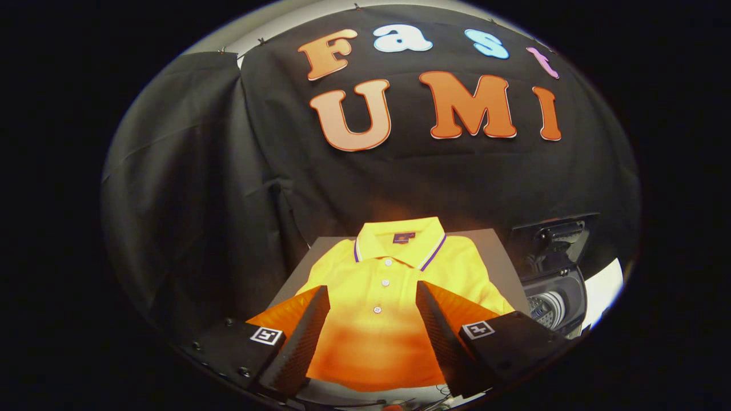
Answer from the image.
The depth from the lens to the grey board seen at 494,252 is 29cm.
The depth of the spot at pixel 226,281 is 47cm.
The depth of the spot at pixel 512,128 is 49cm.
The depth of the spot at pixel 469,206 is 71cm.
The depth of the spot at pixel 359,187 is 76cm.
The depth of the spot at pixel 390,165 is 69cm.
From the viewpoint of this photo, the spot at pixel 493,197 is 66cm away.
